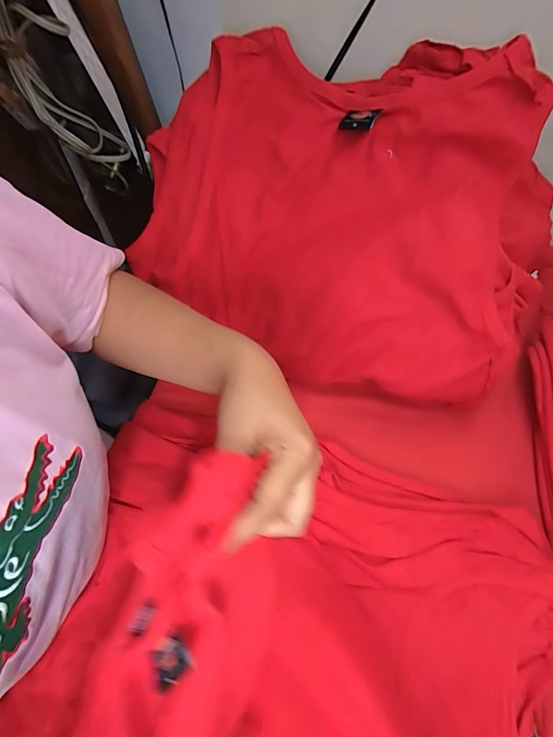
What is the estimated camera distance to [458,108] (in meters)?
0.391

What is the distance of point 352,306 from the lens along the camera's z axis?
17.51 inches

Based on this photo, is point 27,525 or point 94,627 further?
point 94,627

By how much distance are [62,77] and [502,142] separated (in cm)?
51.4

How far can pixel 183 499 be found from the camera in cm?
20.4

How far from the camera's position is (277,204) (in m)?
0.470

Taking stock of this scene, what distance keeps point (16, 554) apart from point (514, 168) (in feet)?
1.926

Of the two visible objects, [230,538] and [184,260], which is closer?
[230,538]

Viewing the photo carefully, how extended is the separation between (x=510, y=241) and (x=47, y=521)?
1.762 feet

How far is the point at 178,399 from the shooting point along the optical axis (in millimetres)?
576

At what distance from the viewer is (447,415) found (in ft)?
1.672

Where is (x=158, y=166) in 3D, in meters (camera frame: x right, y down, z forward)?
(-0.152, -0.262, 0.498)

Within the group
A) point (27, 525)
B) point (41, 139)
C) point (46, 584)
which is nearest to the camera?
point (27, 525)

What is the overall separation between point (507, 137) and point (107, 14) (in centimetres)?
47.0

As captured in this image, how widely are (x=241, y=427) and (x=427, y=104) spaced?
1.292ft

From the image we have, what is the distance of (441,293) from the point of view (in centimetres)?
40.6

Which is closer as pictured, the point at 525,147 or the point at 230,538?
the point at 230,538

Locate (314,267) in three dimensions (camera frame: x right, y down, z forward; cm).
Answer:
(4.9, -12.3, 45.7)

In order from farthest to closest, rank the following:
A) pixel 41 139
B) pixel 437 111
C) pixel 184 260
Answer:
pixel 41 139, pixel 184 260, pixel 437 111

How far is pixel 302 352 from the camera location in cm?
49.2

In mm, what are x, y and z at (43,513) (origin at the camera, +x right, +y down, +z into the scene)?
(-162, 102, 256)

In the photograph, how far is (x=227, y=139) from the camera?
0.469 metres

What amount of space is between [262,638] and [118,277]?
394 mm
